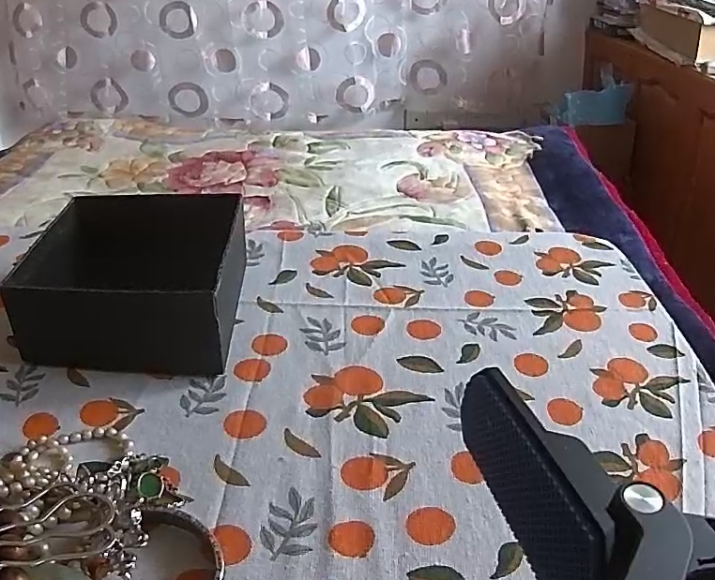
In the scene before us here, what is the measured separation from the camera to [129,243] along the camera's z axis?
40.0cm

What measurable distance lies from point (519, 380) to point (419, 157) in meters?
1.089

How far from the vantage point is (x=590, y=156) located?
5.911ft

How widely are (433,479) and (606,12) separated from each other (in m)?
2.247

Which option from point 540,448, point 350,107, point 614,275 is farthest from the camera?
point 350,107

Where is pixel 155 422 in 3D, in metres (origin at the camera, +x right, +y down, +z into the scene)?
(-0.103, 0.072, 0.286)

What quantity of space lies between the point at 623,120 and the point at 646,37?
0.303 m

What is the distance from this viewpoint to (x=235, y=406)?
0.990ft

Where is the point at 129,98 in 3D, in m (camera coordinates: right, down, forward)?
(-0.901, -0.767, 2.102)

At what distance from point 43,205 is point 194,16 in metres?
1.259

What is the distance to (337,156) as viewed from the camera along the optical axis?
1.336 metres

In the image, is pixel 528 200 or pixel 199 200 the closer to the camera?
pixel 199 200

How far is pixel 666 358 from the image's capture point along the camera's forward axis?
0.338 meters

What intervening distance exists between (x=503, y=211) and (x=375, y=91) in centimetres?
121.3

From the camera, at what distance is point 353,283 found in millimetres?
408

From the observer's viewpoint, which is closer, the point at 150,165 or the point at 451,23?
the point at 150,165

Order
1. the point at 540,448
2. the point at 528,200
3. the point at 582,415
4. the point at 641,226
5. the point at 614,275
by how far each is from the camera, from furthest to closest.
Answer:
1. the point at 528,200
2. the point at 641,226
3. the point at 614,275
4. the point at 582,415
5. the point at 540,448

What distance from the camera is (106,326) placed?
0.970ft

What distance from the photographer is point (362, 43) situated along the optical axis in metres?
2.060

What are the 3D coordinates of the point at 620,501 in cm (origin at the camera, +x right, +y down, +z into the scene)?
(4.0, 3.1, 7.4)

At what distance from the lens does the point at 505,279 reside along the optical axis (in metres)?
0.416

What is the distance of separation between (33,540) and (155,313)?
138 mm

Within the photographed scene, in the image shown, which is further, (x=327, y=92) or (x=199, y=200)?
(x=327, y=92)
